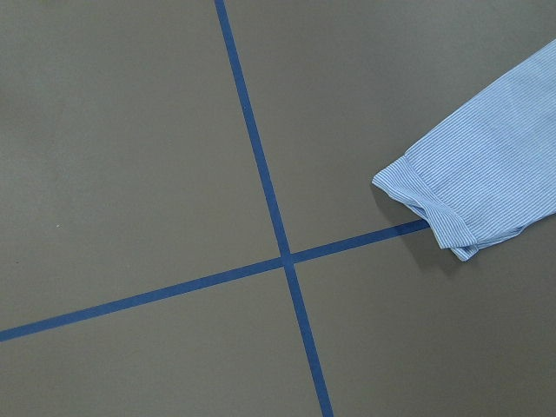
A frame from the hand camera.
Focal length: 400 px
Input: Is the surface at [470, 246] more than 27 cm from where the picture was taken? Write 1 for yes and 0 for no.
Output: 1
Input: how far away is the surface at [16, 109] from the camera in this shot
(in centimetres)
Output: 43.0 cm
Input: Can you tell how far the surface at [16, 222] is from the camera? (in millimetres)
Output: 411 mm
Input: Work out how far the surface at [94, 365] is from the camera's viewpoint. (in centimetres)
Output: 38.4 cm
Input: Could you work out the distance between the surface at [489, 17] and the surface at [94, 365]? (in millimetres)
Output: 525 mm
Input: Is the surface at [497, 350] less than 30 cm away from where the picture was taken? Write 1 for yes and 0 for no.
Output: 0
